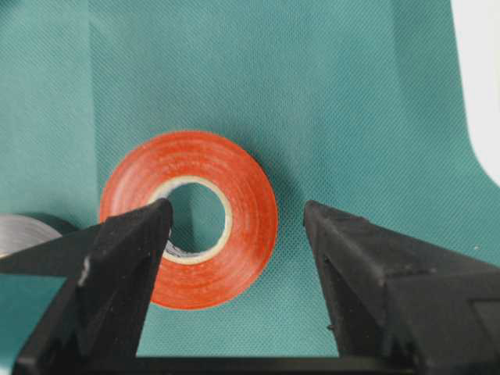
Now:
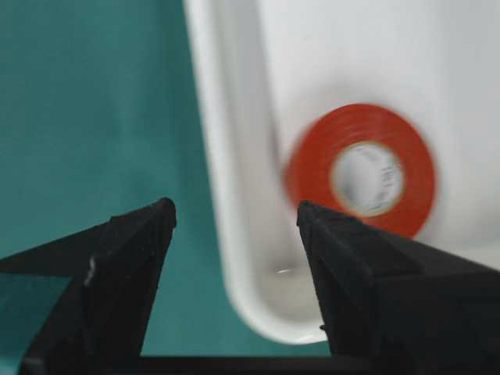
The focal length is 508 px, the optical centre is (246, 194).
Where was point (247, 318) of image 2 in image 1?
[496, 174]
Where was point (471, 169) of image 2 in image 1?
out of view
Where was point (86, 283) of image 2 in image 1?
on the gripper
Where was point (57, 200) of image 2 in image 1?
[261, 66]
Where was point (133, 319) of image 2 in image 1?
on the gripper
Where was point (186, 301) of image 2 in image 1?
[402, 177]
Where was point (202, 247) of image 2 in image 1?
[420, 115]
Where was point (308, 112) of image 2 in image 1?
out of view
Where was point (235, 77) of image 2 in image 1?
out of view
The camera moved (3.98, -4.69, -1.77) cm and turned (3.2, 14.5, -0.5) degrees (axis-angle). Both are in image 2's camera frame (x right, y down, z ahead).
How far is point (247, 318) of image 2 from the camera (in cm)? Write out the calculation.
In image 1: (496, 174)
Lens distortion: small
With the camera's turn undone = (496, 174) rotated by (-3.2, -14.5, 0.5) degrees = (351, 204)
Disparity in y = 204 - 318 = -114 px
Pixels from centre = 204 - 194 = 10 px
Depth = (focal length * move down - pixels from centre * move ahead) / disparity = (508 * (-4.69) - 10 * (-1.77)) / (-114) = (-2382.52 - (-17.7)) / (-114) = -2364.82 / (-114) = 20.7 cm
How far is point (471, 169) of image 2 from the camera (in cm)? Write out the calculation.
In image 1: out of view, so can't triangulate
Depth by eye: about 27.7 cm
